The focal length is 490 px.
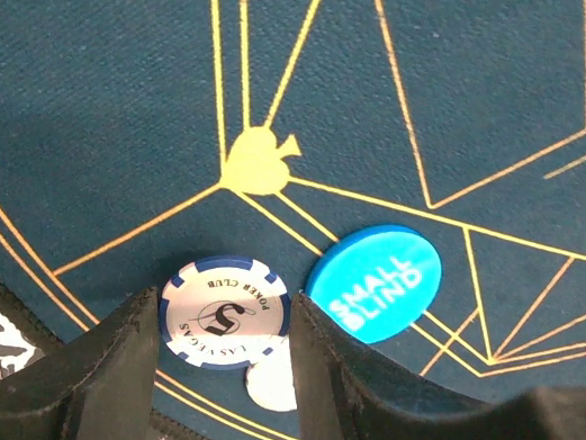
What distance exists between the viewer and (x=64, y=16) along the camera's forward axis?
0.11 metres

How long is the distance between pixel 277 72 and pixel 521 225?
114mm

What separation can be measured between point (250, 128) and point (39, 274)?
7.7cm

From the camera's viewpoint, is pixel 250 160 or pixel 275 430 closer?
pixel 250 160

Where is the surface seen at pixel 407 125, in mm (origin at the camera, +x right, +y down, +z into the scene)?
(34, -29, 155)

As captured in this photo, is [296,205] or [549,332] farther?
[549,332]

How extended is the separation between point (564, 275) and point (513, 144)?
0.07 m

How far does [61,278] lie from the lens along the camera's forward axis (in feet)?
0.47

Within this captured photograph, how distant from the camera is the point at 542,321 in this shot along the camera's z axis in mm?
227

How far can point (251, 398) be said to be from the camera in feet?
0.64

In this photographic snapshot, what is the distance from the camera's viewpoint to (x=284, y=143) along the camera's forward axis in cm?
14.4

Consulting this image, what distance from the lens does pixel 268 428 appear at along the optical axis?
0.21 meters

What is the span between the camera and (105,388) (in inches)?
3.15

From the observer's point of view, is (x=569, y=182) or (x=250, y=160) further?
(x=569, y=182)

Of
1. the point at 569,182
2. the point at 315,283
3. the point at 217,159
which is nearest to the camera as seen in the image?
the point at 217,159

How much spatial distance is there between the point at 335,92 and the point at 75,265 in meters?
0.09

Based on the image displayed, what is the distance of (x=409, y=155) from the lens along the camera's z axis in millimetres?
161

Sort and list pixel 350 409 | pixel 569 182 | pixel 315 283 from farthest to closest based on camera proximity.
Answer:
pixel 569 182, pixel 315 283, pixel 350 409

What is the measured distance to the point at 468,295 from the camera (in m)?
0.20

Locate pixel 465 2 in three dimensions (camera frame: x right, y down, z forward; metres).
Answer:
(0.046, -0.059, 0.142)

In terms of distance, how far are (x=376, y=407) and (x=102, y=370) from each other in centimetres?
4.8

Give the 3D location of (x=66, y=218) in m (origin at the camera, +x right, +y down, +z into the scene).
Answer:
(-0.065, 0.000, 0.133)

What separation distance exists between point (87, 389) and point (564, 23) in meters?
0.16
